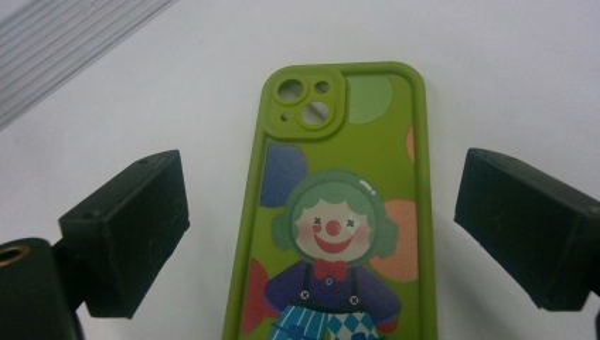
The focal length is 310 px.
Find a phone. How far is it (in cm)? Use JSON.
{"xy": [334, 279], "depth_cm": 11.6}
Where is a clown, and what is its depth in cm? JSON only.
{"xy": [330, 298], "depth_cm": 11.3}
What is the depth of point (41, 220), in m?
0.159
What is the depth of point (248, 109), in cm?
16.0
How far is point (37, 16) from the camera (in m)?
0.221
